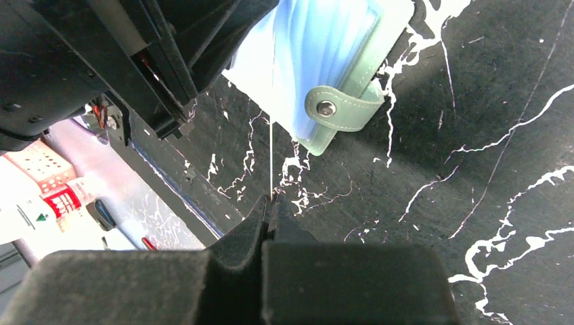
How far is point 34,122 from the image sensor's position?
94mm

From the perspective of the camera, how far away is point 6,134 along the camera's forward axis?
0.091 m

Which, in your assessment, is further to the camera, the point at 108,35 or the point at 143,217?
the point at 143,217

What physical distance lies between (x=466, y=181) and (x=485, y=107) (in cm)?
3.9

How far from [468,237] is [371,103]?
95 millimetres

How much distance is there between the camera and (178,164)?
1.131ft

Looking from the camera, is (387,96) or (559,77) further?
(387,96)

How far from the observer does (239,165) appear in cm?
26.8

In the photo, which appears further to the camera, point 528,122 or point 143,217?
point 143,217

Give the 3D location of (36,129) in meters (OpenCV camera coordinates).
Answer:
(-0.084, -0.012, 0.097)

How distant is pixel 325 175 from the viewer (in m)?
0.210

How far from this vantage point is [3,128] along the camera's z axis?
89mm

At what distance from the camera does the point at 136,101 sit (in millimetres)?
105

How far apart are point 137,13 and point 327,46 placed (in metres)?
0.100

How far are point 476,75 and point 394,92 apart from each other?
0.037 metres

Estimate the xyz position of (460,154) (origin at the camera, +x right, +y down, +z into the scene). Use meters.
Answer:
(0.088, -0.006, 0.148)

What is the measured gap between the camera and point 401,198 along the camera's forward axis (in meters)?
0.180

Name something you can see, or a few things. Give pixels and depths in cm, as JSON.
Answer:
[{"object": "thin credit card", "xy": [271, 159], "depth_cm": 22.7}]
